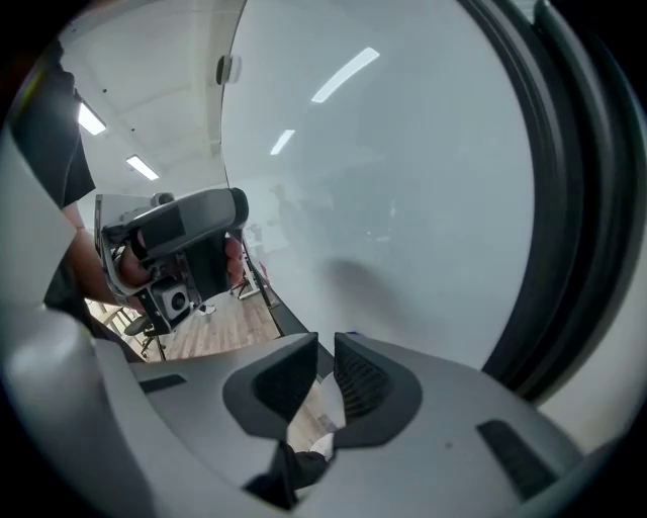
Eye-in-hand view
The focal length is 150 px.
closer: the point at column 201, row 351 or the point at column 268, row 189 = The point at column 268, row 189
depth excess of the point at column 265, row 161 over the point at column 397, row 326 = 4.5 in
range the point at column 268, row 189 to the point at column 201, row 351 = 96.8 in
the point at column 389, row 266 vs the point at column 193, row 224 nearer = The point at column 193, row 224
